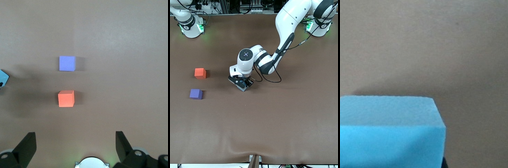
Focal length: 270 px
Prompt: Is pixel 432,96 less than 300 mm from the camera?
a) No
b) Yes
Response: b

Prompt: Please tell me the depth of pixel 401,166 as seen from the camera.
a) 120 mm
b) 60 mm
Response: a

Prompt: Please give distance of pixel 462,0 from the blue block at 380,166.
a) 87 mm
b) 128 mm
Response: b

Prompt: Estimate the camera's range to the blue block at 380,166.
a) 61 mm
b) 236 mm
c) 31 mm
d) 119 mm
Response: d

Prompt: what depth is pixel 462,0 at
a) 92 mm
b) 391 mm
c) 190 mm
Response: c

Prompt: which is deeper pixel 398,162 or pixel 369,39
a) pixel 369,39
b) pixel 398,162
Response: a

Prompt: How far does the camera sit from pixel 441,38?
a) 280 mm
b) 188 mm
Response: b

